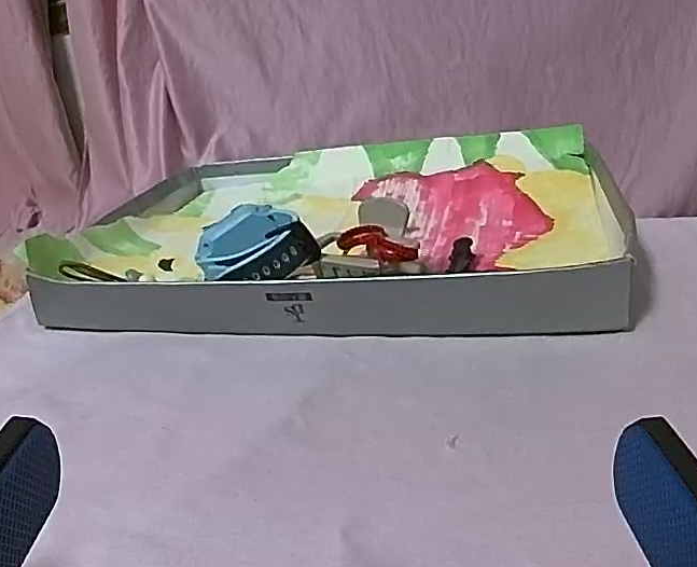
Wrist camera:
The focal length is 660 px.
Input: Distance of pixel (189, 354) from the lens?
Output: Approximately 33.6cm
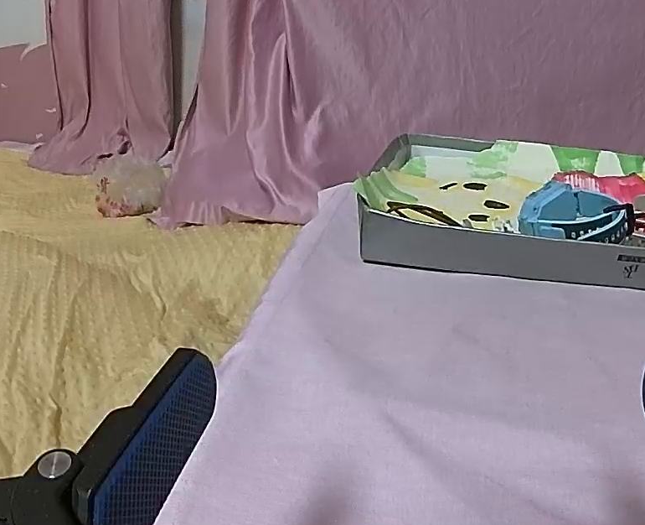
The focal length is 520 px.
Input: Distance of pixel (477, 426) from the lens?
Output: Approximately 20.6cm
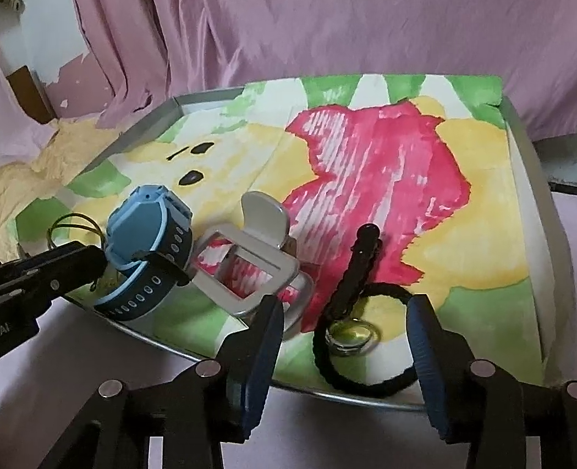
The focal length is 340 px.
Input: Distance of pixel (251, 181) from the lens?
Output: Approximately 25.0cm
